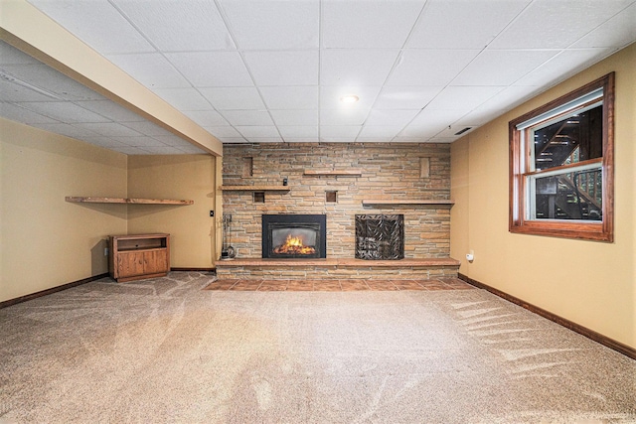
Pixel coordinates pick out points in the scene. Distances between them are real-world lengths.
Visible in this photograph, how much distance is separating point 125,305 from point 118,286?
1130 millimetres

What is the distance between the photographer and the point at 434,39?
1896 millimetres

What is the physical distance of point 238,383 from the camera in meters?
1.66

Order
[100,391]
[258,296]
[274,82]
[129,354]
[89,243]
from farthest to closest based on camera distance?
[89,243], [258,296], [274,82], [129,354], [100,391]

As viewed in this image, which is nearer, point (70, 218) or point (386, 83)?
point (386, 83)

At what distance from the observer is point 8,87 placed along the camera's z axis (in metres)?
2.45

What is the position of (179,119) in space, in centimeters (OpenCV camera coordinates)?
(-178, -119, 330)

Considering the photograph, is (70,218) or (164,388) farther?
(70,218)

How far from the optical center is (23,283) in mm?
3316

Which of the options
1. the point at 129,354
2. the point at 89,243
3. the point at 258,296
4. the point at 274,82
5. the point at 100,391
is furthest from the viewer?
the point at 89,243

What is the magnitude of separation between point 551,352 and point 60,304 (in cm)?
517

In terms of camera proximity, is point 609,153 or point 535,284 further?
point 535,284

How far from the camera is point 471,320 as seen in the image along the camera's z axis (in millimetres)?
2666

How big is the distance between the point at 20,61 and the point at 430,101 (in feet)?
12.4

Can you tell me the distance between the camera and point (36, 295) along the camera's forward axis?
344 centimetres

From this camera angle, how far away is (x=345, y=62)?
2.18 m

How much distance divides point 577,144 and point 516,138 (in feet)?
2.16

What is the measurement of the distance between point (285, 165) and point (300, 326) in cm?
302

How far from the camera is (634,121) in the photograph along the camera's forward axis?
195 centimetres

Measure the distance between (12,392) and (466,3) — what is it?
3.69 metres

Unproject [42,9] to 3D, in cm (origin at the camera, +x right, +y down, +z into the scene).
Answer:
(-174, -128, 162)

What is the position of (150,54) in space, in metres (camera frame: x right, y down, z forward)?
(-1.35, -1.27, 2.06)

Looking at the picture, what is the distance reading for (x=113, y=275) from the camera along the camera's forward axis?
13.6 ft
